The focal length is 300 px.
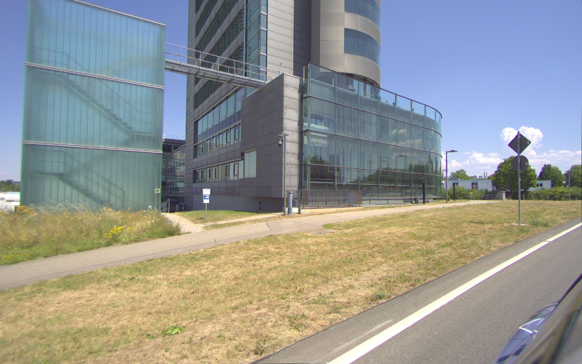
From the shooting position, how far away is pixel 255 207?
2544 centimetres

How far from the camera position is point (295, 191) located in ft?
61.4

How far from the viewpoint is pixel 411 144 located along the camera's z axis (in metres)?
27.7

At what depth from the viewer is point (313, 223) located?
13.1 metres

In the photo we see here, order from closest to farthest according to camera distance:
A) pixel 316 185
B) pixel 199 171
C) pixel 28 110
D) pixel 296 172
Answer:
pixel 28 110 < pixel 296 172 < pixel 316 185 < pixel 199 171

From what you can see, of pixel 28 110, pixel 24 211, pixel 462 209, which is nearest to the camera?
pixel 24 211

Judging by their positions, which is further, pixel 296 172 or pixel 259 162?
pixel 259 162

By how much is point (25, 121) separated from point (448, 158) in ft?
96.3

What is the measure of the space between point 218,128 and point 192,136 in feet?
36.9

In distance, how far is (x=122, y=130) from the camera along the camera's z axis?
15.5 m

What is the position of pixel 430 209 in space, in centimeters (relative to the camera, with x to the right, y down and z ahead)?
(850, 178, 1780)

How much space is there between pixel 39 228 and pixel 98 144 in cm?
506

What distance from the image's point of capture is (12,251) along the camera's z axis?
906 centimetres

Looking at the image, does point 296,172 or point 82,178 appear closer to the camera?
point 82,178

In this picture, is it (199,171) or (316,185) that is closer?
(316,185)

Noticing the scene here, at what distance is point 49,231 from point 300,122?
1423cm

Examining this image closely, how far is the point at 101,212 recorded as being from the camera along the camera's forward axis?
14452 millimetres

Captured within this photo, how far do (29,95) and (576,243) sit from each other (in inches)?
805

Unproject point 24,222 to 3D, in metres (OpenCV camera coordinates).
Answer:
(-10.87, 1.77, 12.46)

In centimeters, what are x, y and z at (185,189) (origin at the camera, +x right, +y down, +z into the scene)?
(-1620, 169, 4796)

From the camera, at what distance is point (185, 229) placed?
1304 centimetres

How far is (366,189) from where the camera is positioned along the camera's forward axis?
24231mm

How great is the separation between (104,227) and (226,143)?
2180 cm
